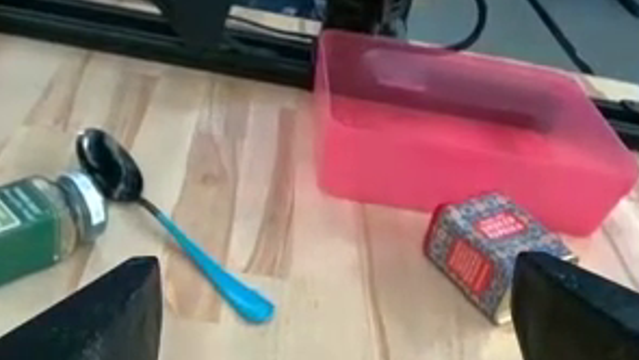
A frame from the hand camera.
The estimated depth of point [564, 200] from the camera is 0.561 meters.
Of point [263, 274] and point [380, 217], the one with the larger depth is point [380, 217].
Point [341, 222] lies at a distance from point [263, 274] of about 0.089 meters.
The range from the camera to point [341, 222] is 0.529 meters.
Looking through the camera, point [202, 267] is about 0.452 meters away.
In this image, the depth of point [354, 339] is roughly 0.435 meters.
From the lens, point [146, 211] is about 0.487 meters away.
